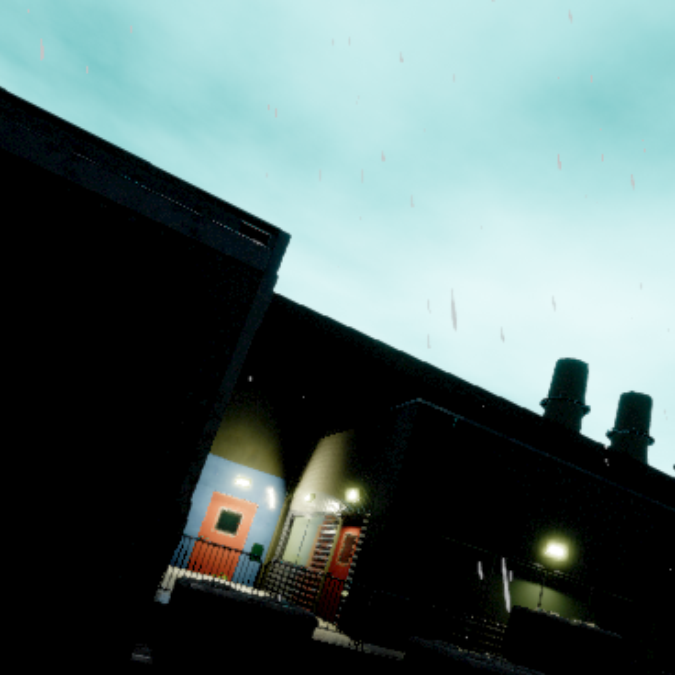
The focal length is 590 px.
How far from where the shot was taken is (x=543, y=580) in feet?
42.6

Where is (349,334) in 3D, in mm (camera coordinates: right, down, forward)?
(501, 4, 20917)

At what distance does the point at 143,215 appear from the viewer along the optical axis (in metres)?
2.54

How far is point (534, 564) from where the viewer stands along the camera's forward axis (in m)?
12.9

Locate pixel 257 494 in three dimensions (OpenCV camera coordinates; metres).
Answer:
(-2.54, 5.19, 19.02)

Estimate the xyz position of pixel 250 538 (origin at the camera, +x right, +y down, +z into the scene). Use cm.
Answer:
(-273, 650, 1856)

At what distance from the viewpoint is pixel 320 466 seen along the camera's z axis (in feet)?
58.8

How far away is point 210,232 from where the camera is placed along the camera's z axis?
2614 millimetres

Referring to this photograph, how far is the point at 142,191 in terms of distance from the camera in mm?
2554

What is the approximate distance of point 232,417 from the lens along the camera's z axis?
19.4 meters

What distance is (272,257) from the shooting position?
8.82 ft

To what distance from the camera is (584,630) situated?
387 inches
